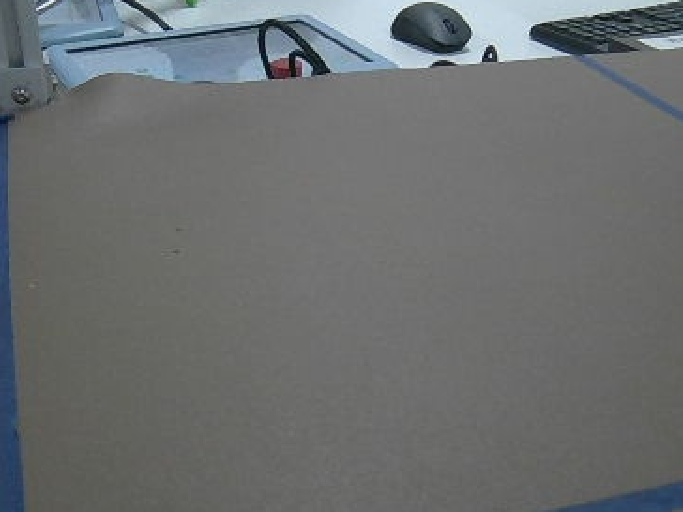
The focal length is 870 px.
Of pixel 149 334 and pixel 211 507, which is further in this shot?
pixel 149 334

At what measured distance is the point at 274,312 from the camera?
0.344m

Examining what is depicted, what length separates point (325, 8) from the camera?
45.41 inches

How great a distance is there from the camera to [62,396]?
0.293 m

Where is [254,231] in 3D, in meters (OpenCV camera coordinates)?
(-0.040, -0.011, 0.401)

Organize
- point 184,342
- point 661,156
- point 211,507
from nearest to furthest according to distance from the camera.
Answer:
point 211,507 < point 184,342 < point 661,156

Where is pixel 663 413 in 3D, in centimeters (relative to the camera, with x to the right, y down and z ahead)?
(11.0, 5.4, 30.0)

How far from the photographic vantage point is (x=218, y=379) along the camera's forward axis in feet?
1.001

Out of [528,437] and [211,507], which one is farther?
[528,437]

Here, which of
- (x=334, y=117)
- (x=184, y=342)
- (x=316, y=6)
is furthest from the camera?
(x=316, y=6)

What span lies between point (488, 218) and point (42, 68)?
0.272m

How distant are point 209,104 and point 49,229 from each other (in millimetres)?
172

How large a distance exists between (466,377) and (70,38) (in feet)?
2.419

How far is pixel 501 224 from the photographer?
417mm

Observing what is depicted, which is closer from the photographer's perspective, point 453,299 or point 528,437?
point 528,437

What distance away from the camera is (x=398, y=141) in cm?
50.0

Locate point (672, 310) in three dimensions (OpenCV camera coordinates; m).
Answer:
(0.134, 0.022, 0.358)

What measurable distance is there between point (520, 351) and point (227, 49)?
644 millimetres

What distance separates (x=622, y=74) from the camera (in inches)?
24.27

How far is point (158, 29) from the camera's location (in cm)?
104.2

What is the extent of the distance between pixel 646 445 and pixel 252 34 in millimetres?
747

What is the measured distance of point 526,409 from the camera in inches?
11.75

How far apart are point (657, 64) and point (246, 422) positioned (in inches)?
18.62
